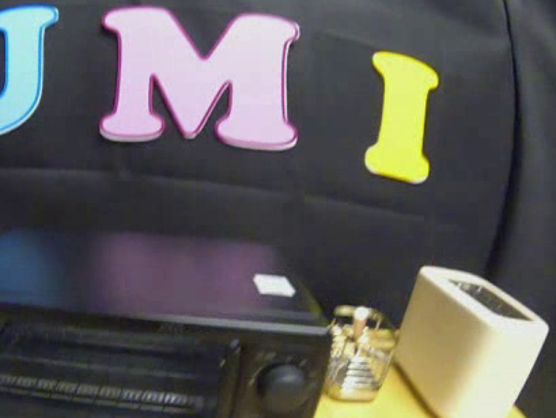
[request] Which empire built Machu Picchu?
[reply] The Inca Empire
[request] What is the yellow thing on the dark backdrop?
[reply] A cutout letter I
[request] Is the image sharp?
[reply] No, somewhat soft and grainy
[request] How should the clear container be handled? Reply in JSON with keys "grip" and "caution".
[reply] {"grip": "gentle, around the sides", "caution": "keep it upright and avoid knocking it"}
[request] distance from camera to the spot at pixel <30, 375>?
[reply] Roughly 36.4 cm
